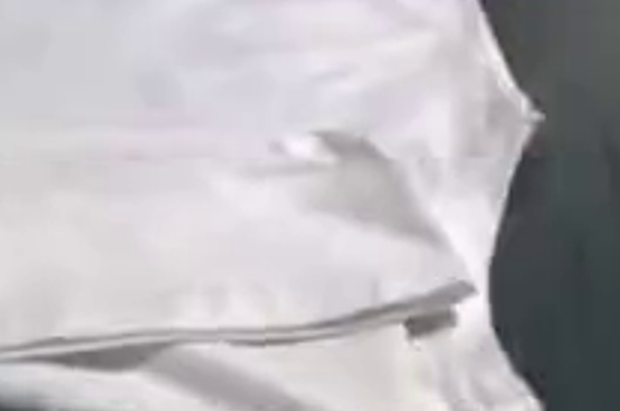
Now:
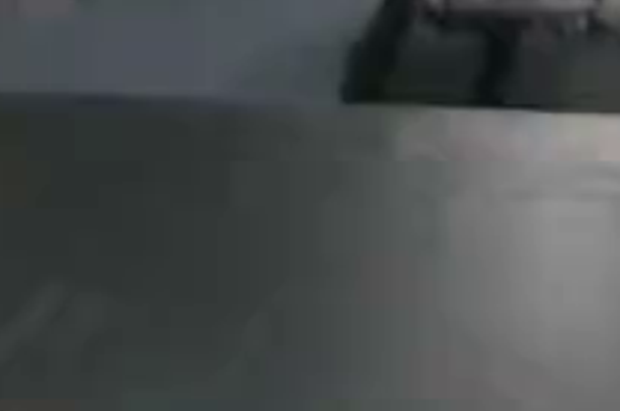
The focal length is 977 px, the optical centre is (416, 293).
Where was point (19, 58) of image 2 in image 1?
out of view
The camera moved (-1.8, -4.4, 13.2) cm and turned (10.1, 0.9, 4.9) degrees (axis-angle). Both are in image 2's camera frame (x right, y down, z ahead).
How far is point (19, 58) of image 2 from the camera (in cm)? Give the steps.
Same point in image 1: out of view, so can't triangulate
Depth ≈ 333.5 cm
